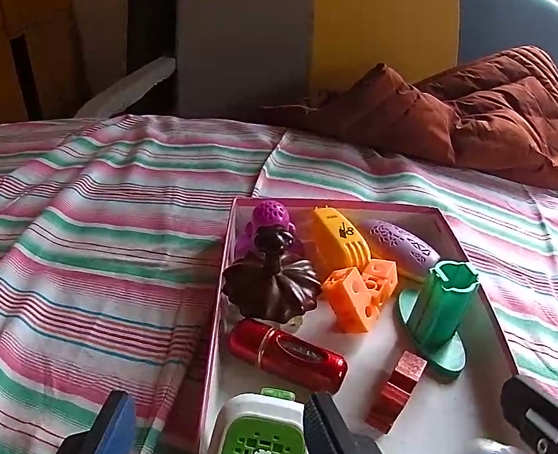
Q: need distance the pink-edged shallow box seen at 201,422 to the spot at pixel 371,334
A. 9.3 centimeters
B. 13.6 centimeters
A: B
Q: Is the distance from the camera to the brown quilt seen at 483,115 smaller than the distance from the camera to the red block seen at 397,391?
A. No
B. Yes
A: A
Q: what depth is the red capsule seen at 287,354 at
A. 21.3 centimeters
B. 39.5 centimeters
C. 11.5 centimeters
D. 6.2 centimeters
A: A
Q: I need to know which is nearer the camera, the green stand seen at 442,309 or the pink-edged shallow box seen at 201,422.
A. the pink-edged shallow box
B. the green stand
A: A
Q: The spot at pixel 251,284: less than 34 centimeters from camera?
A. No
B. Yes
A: B
